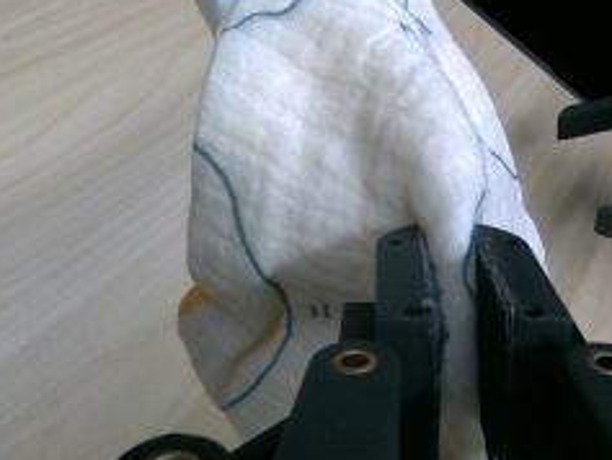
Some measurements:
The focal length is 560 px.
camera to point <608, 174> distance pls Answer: approximately 16.4 in
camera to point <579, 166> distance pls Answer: approximately 16.1 in
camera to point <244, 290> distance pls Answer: approximately 5.1 in
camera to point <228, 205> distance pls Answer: approximately 4.8 in
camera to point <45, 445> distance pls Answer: approximately 9.0 in
